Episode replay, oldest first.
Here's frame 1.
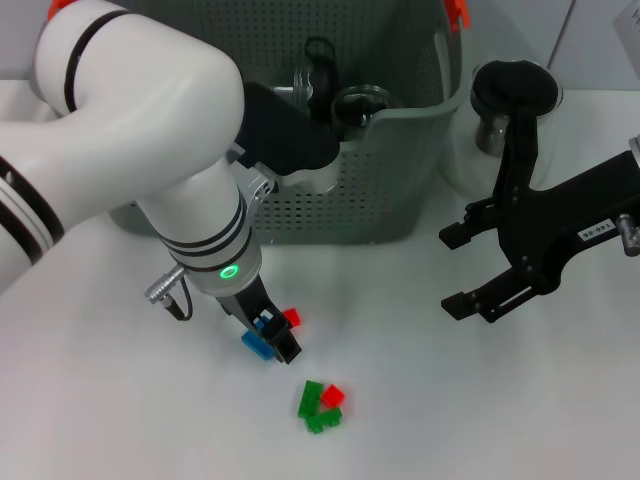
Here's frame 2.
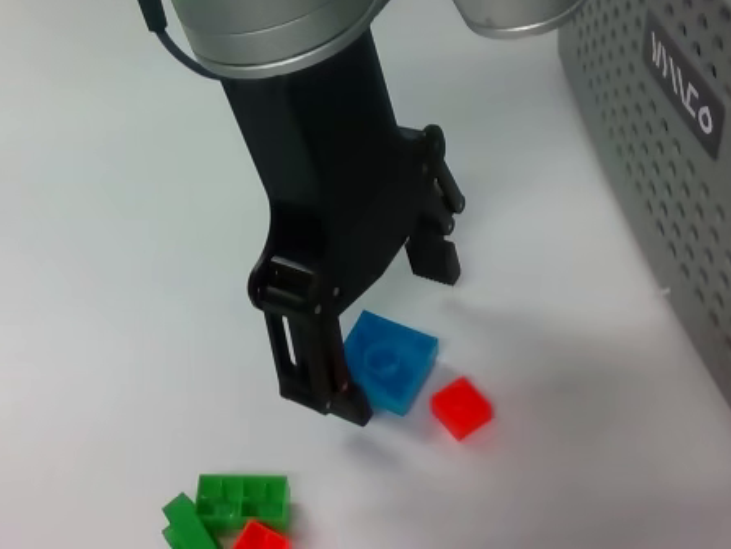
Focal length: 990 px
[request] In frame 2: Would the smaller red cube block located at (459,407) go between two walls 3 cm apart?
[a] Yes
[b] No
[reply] a
